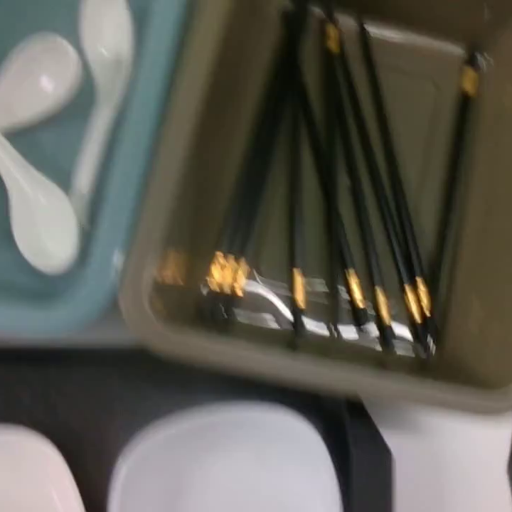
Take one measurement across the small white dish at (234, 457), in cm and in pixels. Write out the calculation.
Real size ~ 12.1 cm
Opposite edges: (120, 457), (329, 457)
Size in pixels = 329 - 120 = 209 px
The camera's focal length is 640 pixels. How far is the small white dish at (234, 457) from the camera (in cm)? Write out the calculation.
Depth = focal length * real size / size in pixels = 640 * 12.1 / 209 = 37.1 cm
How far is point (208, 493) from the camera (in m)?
0.373
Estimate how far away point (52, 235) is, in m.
0.379
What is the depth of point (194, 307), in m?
0.389
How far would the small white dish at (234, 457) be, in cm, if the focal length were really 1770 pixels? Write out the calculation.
Depth = focal length * real size / size in pixels = 1770 * 12.1 / 209 = 102.5 cm
